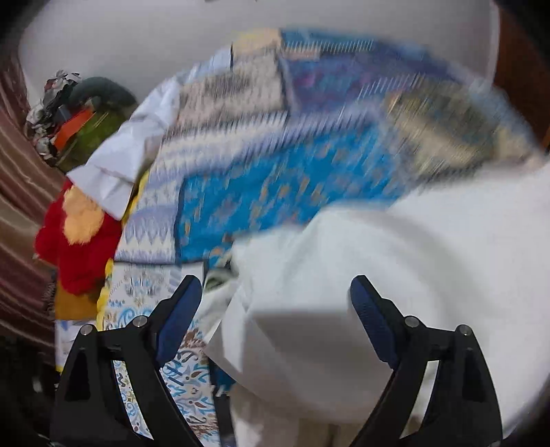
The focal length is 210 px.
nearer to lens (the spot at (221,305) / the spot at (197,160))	the spot at (221,305)
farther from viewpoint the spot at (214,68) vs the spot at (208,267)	the spot at (214,68)
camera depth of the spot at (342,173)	20.7cm
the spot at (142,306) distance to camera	16.5cm
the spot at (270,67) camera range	35.7cm
